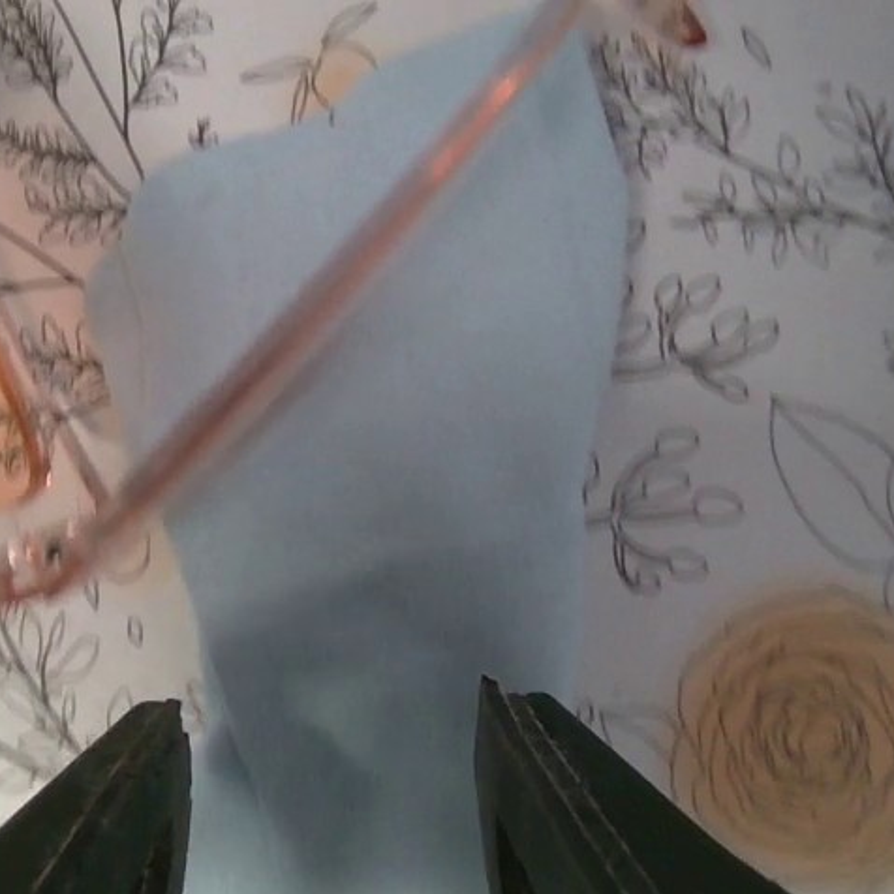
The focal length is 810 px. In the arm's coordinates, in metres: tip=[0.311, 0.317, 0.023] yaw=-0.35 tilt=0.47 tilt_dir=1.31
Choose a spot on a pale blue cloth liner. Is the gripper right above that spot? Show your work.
Pale blue cloth liner: pixel (380, 543)
Going straight down, the gripper lands at: (354, 713)
Error right in the picture: about 0.003 m
Error up in the picture: about 0.023 m
Picture right, in the arm's axes = (cos(yaw), sin(yaw)) = (cos(-0.35), sin(-0.35)) = (0.939, -0.343)
Picture up, in the arm's axes = (-sin(yaw), cos(yaw)) = (0.343, 0.939)
Move = error right * picture right + error up * picture up = 0.003 * (0.939, -0.343) + 0.023 * (0.343, 0.939) = (0.011, 0.021) m
New position = tip + move = (0.311, 0.317) + (0.011, 0.021) = (0.322, 0.338) m
Length of the move = sqrt(0.011^2 + 0.021^2) = 0.024 m
Lined up (within 0.02 m)? 0.024 >= 0.02, so no
